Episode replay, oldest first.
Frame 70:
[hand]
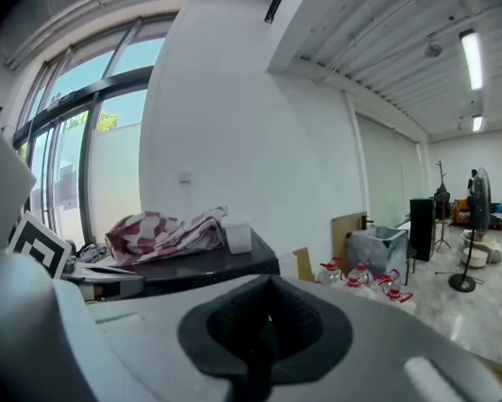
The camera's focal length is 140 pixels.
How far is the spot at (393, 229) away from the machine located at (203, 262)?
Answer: ~71.9 in
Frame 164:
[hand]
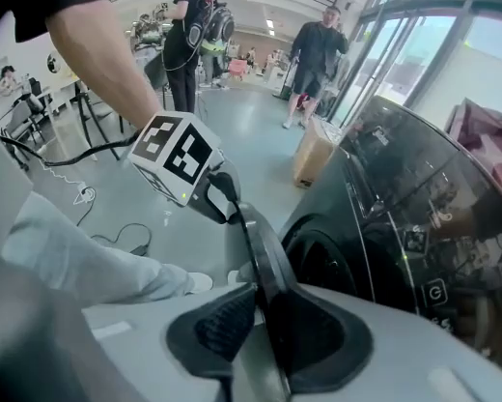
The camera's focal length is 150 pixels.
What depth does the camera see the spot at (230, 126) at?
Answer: ~67.9 in
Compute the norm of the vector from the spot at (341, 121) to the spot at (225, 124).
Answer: ~75.0 in
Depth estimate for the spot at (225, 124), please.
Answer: ~68.5 in
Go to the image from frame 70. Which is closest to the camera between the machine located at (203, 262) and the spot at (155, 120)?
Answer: the machine located at (203, 262)
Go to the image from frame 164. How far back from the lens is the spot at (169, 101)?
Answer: ~75.9 in
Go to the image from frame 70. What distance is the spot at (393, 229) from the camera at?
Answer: ~43.2 in
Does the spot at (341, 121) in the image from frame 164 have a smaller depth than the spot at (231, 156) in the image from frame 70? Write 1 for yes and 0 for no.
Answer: 0
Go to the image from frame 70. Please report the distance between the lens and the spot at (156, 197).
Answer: ~40.8 in
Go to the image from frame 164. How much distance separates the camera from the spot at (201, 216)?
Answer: ~36.2 in
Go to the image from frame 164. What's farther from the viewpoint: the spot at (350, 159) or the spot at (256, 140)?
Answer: the spot at (256, 140)
